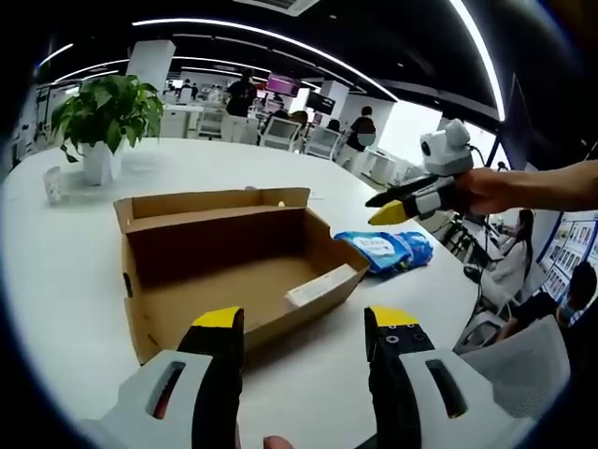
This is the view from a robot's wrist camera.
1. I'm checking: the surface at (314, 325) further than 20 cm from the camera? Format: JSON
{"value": true}
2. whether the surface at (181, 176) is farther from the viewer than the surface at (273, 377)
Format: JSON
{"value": true}
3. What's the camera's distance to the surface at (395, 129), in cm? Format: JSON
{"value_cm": 480.0}
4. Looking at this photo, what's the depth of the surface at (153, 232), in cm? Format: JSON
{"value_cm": 18.0}
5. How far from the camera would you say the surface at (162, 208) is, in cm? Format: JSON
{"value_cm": 29.6}
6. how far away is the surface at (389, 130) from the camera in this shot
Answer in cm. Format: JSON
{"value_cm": 496.3}
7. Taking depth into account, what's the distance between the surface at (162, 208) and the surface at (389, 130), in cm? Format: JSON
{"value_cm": 601.5}
